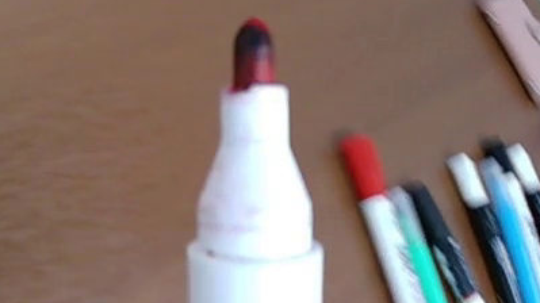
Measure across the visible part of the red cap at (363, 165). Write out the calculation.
Actual span ≈ 3.6 cm
Edge pixels: (353, 136), (373, 195)
Apparent span = √((373 − 353)² + (195 − 136)²) = 62 px
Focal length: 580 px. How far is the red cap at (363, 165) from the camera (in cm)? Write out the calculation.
Depth = focal length × actual span ÷ apparent span = 580 × 3.6 ÷ 62 = 33.7 cm
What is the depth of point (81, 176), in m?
0.25
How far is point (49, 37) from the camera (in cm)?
26.8
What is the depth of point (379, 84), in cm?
37.4
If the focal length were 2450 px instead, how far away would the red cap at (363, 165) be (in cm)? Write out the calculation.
Depth = focal length × actual span ÷ apparent span = 2450 × 3.6 ÷ 62 = 142.3 cm
